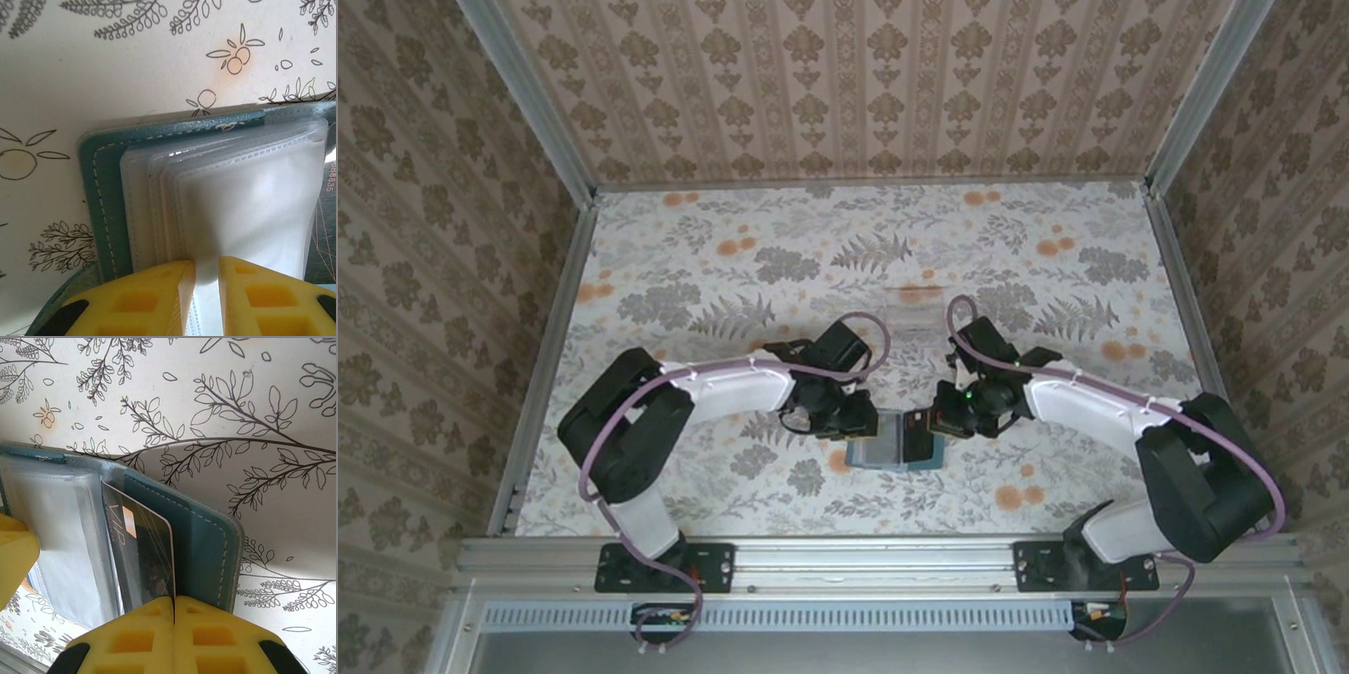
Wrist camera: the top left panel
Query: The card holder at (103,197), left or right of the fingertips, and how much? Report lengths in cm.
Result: 2.7 cm left
